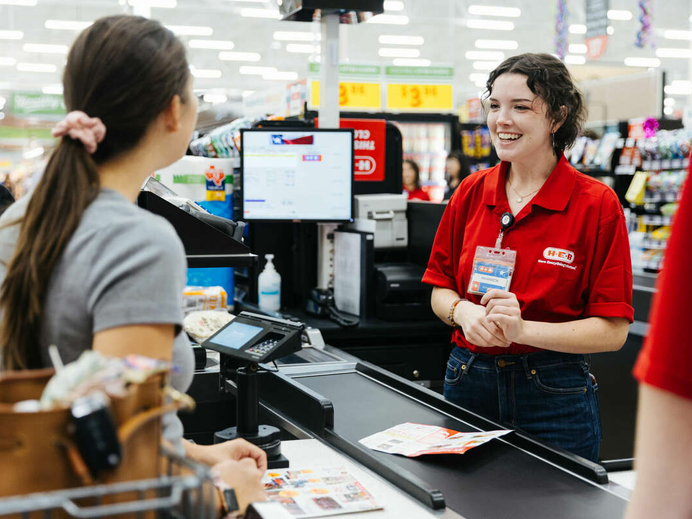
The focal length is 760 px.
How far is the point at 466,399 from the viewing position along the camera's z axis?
7.08ft

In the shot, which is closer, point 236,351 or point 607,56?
point 236,351

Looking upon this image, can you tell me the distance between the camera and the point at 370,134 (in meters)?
4.25

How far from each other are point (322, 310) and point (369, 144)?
1.04 metres

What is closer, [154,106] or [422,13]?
[154,106]

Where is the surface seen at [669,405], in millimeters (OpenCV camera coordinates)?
(277, 125, 646)

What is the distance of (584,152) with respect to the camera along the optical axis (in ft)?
24.5

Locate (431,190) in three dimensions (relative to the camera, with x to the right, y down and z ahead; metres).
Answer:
(1.20, -0.97, 10.57)

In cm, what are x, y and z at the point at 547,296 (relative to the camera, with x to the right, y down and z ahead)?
(53, 10, 201)

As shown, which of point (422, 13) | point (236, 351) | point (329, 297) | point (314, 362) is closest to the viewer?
point (236, 351)

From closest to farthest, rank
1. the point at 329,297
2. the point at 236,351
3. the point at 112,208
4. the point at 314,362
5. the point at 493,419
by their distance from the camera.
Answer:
the point at 112,208
the point at 236,351
the point at 493,419
the point at 314,362
the point at 329,297

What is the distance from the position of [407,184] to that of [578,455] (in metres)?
6.87

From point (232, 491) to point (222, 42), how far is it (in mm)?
16486

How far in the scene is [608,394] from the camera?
4.85m

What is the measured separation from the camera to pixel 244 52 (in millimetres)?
17122

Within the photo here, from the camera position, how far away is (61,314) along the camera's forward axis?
38.0 inches

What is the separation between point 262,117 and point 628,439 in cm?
298

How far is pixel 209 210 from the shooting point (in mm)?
3857

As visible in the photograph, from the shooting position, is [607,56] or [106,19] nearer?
[106,19]

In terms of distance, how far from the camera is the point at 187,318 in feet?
9.15

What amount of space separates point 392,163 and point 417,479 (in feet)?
9.75

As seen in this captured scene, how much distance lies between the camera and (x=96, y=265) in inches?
37.3

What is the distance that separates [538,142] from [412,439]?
2.95 feet
